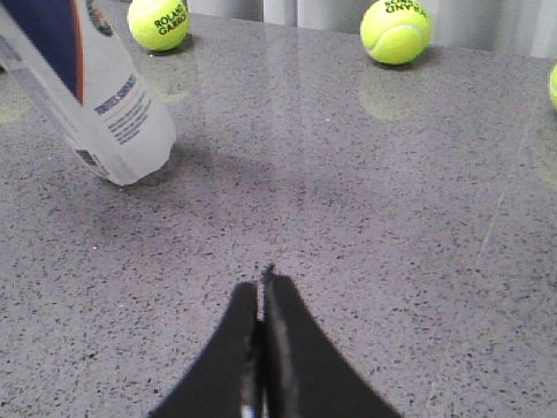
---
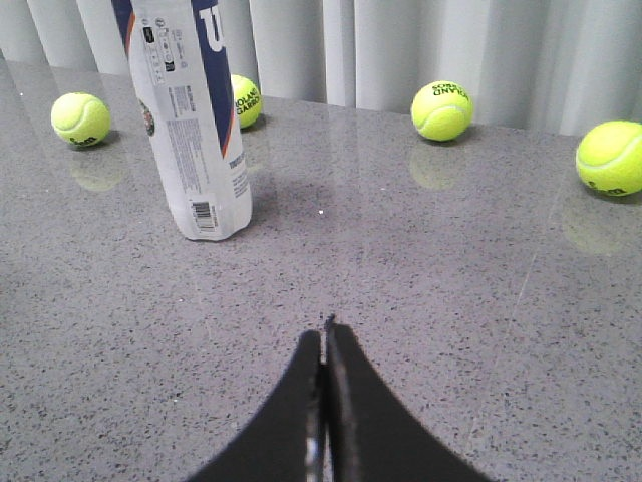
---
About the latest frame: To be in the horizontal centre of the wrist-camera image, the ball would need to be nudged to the left.
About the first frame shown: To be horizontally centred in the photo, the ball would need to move left.
